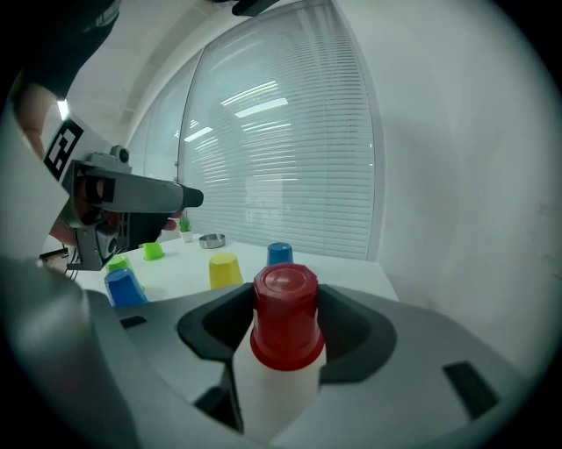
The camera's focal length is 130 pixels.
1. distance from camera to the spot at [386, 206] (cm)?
33.3 cm or so.
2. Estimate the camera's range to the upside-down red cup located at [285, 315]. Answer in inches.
About 2.9 in from the camera.
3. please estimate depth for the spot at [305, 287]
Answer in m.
I'd estimate 0.086 m.
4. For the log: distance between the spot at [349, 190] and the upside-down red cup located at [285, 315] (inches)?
They're about 16.3 in apart.
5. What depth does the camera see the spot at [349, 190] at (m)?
Looks like 0.394 m.
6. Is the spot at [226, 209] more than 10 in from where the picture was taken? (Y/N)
Y
